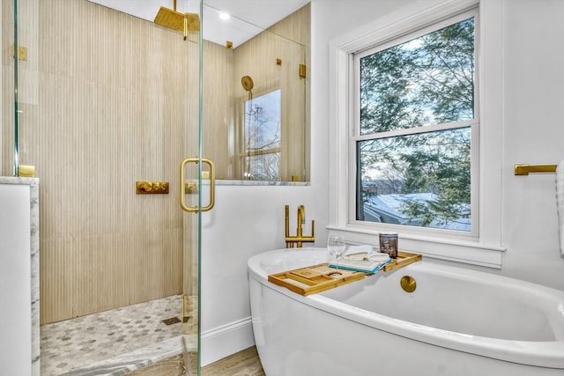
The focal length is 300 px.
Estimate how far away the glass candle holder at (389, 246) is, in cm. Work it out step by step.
Opposite edges: (391, 233), (391, 258)
Real size ≈ 14.2 cm
Apparent size = 258 - 233 = 25 px
Distance = focal length × real size / apparent size = 300 × 14.2 / 25 = 170.4 cm
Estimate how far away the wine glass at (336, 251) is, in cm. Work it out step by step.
Opposite edges: (332, 235), (336, 263)
Real size ≈ 15.3 cm
Apparent size = √((336 - 332)² + (263 - 235)²) = 28 px
Distance = focal length × real size / apparent size = 300 × 15.3 / 28 = 163.9 cm
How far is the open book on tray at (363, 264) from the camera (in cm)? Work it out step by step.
Opposite edges: (329, 263), (390, 262)
Real size ≈ 29.9 cm
Apparent size = √((390 - 329)² + (263 - 262)²) = 61 px
Distance = focal length × real size / apparent size = 300 × 29.9 / 61 = 147.0 cm
